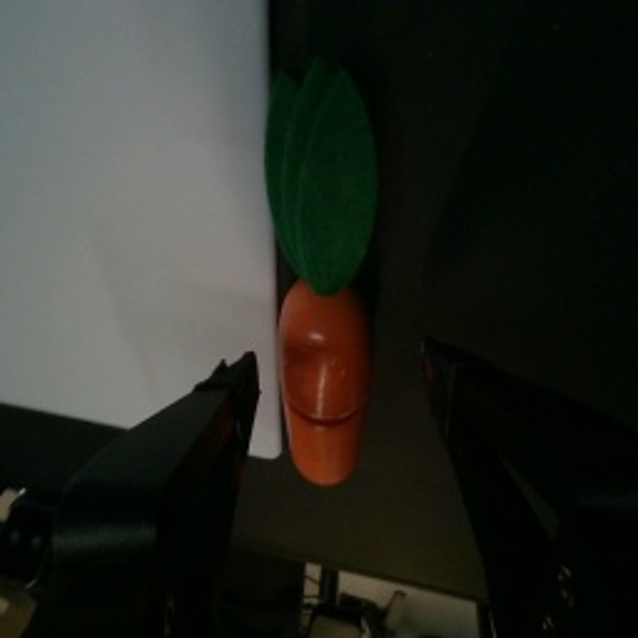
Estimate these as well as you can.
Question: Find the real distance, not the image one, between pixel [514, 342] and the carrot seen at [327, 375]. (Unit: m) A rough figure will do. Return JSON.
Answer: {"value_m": 0.07}

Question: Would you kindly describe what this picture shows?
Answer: A toy carrot with green leaves lies on a dark surface beside a flat white object, between the two black fingers of a gripper.

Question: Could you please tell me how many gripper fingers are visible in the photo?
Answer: Two gripper fingers

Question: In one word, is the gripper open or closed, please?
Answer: Open

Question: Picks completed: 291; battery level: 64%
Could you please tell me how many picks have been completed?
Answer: 291 picks

